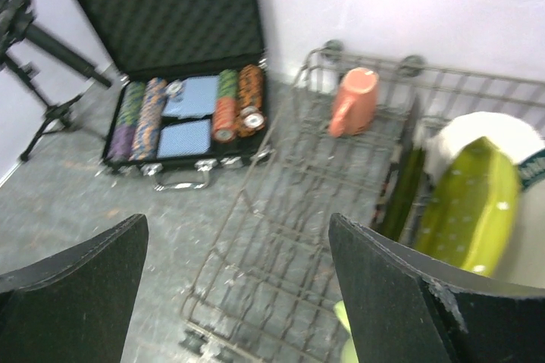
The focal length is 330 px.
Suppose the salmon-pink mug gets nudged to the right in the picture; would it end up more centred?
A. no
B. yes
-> A.
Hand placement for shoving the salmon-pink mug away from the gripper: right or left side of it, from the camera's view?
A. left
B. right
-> A.
